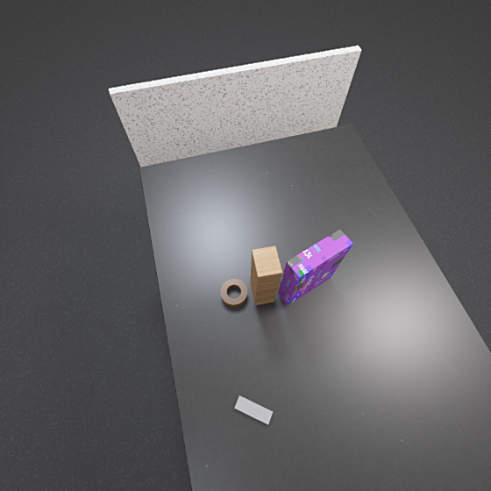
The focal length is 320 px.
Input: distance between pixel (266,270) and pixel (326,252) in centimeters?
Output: 11.2
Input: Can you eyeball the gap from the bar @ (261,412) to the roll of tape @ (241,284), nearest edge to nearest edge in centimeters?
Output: 17.6
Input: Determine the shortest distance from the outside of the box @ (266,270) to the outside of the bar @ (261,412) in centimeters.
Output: 18.2
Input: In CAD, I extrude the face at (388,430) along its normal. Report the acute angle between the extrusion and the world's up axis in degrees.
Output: 0
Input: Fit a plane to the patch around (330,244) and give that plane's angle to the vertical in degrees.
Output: 90
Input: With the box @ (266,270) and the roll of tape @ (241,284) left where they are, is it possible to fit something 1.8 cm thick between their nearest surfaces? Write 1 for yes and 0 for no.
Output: 0
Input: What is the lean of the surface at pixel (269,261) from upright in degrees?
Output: 90
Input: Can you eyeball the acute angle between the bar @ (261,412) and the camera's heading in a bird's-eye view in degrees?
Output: 67
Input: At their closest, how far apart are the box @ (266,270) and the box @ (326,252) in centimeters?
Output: 1.2
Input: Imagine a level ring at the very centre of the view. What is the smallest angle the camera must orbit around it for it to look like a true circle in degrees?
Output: 27
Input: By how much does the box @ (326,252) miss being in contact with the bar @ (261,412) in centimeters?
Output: 20.4
